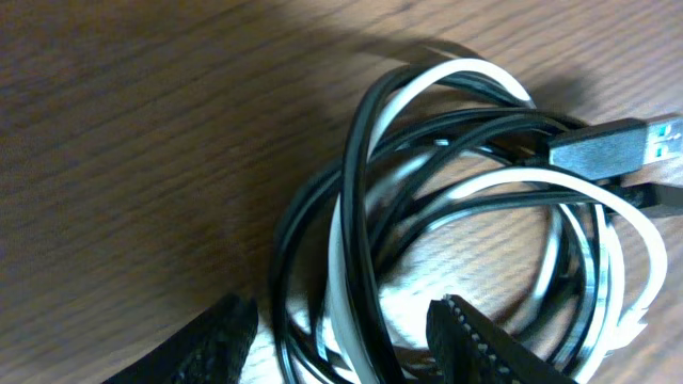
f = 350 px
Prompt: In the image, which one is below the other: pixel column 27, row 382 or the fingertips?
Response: Pixel column 27, row 382.

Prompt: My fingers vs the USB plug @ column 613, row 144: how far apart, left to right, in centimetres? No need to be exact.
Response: 7 centimetres to the right.

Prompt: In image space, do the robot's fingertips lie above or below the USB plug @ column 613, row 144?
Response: Below.

